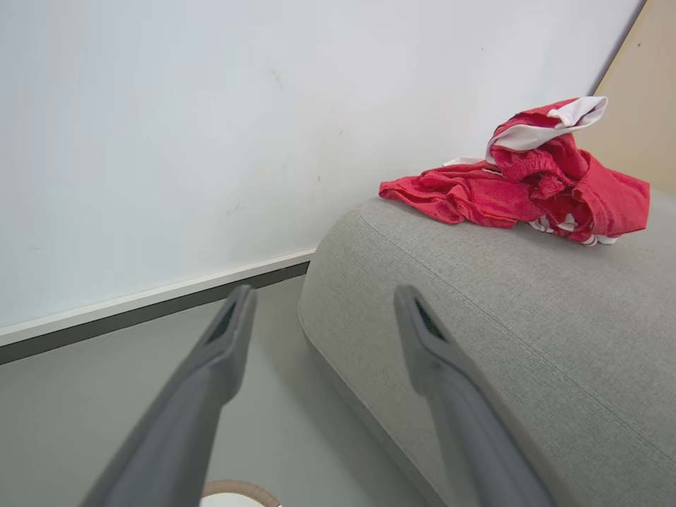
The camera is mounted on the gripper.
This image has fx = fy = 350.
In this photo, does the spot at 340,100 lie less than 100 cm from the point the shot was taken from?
yes
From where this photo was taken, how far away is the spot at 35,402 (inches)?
around 18.0 in
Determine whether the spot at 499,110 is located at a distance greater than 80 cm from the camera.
yes
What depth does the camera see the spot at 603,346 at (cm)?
around 33.0 cm
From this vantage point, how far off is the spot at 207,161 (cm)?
around 54.1 cm
